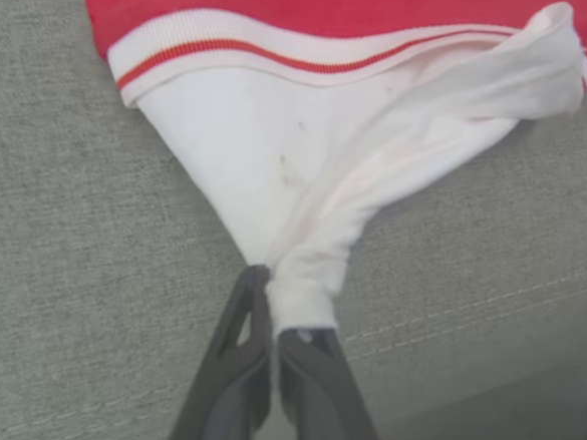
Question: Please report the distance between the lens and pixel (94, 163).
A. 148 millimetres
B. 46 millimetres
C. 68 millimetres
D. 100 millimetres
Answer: A.

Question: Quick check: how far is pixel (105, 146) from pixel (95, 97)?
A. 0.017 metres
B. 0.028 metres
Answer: A.

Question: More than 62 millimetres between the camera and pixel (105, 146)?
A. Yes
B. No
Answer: A.

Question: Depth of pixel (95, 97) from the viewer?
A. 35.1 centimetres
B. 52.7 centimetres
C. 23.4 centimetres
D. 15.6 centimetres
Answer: D.

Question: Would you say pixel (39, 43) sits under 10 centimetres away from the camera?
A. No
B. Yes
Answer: A.

